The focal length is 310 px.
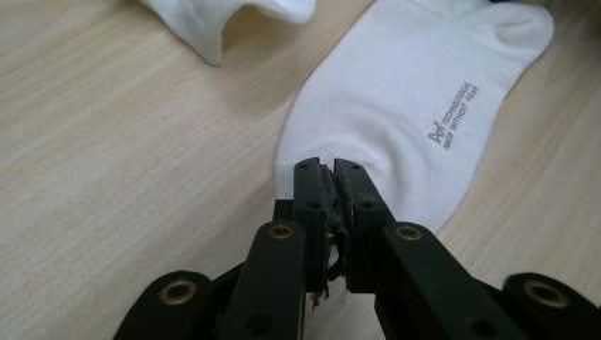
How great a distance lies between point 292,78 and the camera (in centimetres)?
13.4

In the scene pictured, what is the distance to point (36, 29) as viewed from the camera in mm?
120

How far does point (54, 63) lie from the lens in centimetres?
11.6

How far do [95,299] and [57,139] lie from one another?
57mm

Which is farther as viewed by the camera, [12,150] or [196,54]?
[196,54]

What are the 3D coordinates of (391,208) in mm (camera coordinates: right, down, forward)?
(32, 13, 107)

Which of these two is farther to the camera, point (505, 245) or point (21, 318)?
point (505, 245)

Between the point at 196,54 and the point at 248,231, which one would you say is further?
the point at 196,54

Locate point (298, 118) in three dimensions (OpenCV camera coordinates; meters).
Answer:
(-0.001, -0.021, 0.126)

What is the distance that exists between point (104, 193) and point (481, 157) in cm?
15.2

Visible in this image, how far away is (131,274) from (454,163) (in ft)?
0.43

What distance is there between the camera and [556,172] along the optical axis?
0.469 ft

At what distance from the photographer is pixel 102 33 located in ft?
0.41

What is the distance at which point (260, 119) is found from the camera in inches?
4.87

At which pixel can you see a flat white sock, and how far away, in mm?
(417, 99), 141 mm

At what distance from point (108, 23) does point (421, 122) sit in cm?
14.0

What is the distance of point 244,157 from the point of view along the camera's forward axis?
0.382 ft

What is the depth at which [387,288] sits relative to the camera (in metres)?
0.06
